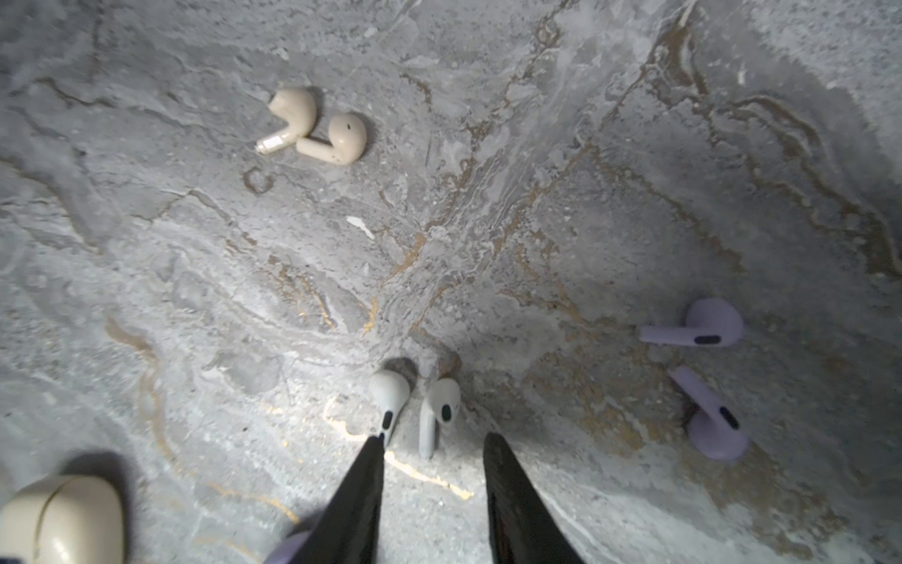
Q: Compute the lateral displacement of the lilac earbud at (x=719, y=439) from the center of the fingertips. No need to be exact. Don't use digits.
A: Right: ten centimetres.
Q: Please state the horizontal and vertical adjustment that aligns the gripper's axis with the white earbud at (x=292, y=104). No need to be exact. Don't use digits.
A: Left: five centimetres / up: nine centimetres.
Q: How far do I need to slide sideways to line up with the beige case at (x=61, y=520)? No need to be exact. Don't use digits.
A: Left: fifteen centimetres.
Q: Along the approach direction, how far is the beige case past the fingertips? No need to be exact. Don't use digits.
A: One centimetre.
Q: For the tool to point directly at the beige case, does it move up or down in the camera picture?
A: Down.
